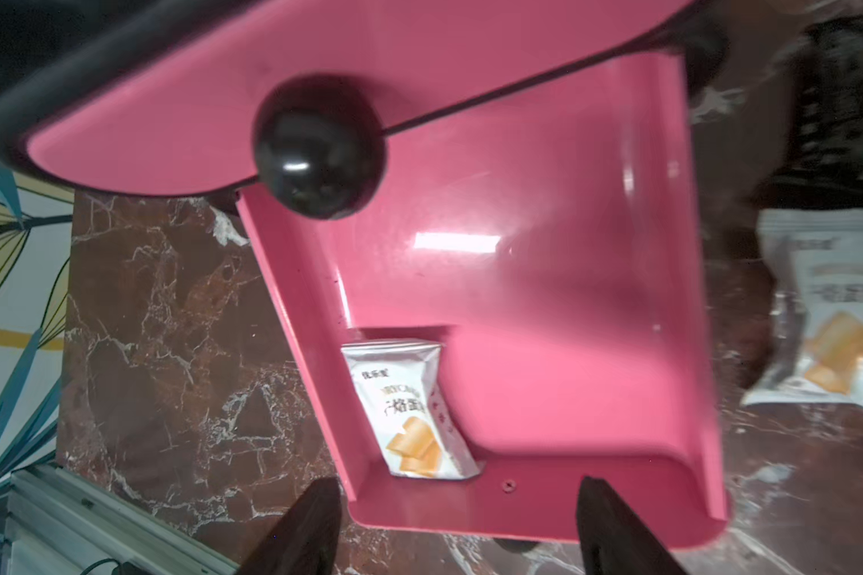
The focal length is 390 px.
**With view-space z negative in front of the camera, would the black knob or the white packet at (x=412, y=410) have a z of greater magnitude? Answer the black knob or the white packet at (x=412, y=410).**
The white packet.

**If a second camera were placed far out along the first camera's view direction, facing back at it, which object would it see as more distant, the white packet at (x=412, y=410) or the black knob?**
The black knob.

